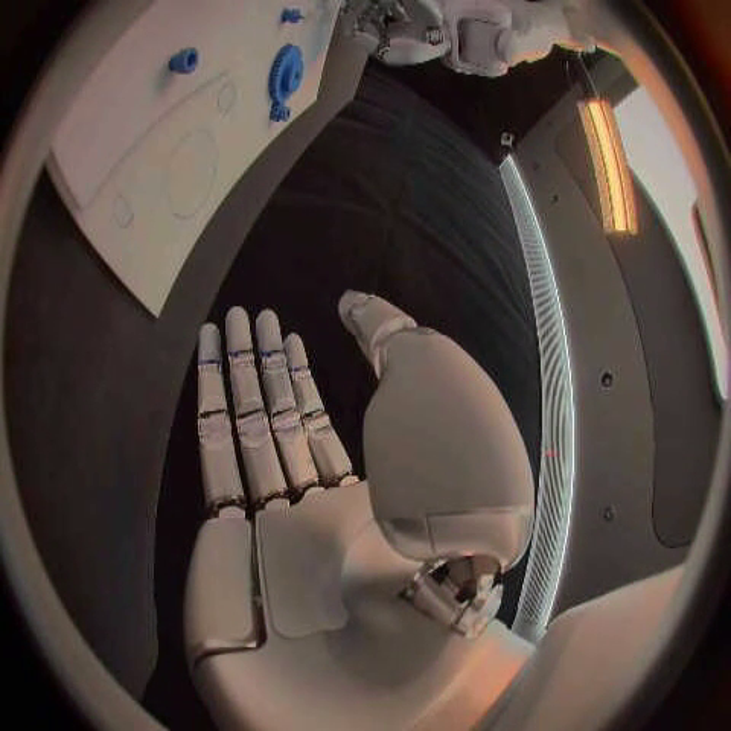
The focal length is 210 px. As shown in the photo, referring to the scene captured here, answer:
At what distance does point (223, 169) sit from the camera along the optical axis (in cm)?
14.5

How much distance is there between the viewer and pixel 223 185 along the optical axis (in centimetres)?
15.7

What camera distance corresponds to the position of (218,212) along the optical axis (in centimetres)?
17.4
